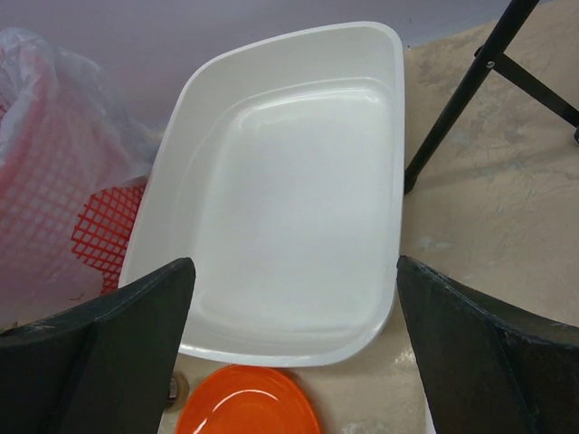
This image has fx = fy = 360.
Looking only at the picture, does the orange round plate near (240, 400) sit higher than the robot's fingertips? No.
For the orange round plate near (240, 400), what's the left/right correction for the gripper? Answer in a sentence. The left/right gap between the gripper fingers and the orange round plate near (240, 400) measures 2.1 inches to the left.
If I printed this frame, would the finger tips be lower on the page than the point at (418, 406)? No.
